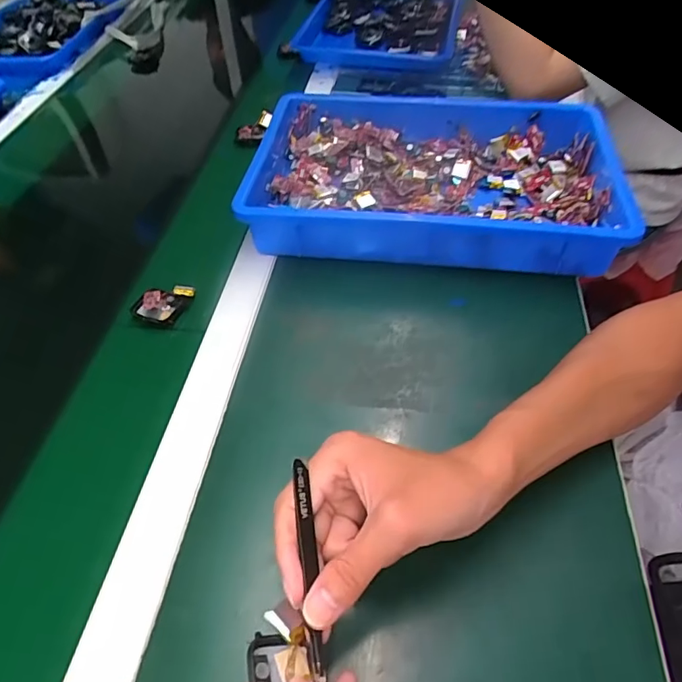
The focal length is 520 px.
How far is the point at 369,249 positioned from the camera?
0.510 metres

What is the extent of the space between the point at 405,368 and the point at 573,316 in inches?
6.25

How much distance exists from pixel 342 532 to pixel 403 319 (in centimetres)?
22.8

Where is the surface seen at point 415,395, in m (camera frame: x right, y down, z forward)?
(0.061, 0.045, 0.424)

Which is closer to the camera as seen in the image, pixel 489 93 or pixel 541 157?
pixel 541 157

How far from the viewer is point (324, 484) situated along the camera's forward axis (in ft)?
0.967

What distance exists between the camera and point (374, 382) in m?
0.430

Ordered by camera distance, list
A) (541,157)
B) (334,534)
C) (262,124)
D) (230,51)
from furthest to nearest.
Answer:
(230,51), (262,124), (541,157), (334,534)

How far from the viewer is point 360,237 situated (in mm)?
497

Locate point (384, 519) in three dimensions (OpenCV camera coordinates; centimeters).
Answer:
(2.2, 9.0, 26.5)

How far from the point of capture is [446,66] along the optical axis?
31.61 inches

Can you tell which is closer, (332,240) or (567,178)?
(332,240)

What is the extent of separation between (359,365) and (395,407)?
50 millimetres

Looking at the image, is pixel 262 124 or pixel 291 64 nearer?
pixel 262 124

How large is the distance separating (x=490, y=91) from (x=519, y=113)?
0.172 m

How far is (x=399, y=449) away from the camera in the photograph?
0.998 ft

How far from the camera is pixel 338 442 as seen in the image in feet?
0.994

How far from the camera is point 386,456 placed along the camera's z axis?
0.299 m

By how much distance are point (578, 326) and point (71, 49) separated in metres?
0.930

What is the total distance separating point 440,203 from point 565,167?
160 mm

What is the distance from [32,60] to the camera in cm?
86.4

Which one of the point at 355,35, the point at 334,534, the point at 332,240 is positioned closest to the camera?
the point at 334,534

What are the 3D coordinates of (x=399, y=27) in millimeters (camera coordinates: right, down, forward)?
(99, -528, 880)
